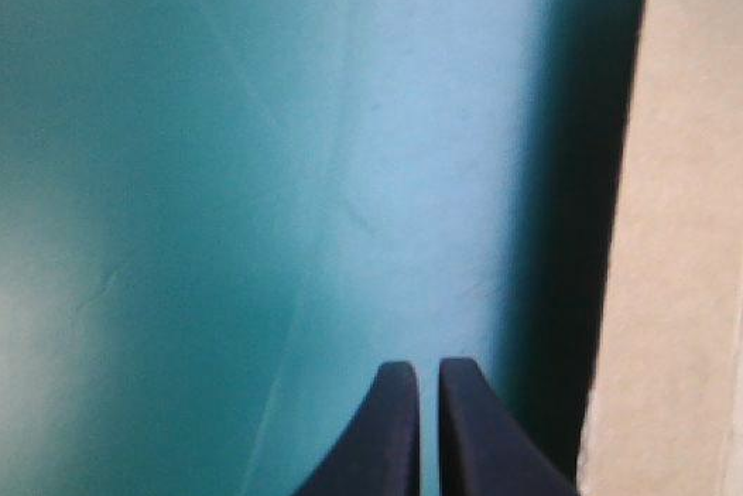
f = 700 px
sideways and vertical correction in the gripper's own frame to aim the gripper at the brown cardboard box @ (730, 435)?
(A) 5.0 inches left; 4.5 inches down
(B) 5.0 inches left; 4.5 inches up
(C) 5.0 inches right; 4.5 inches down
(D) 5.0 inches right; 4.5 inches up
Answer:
(C) 5.0 inches right; 4.5 inches down
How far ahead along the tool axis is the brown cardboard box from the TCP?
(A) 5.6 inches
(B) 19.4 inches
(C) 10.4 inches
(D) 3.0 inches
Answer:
(A) 5.6 inches
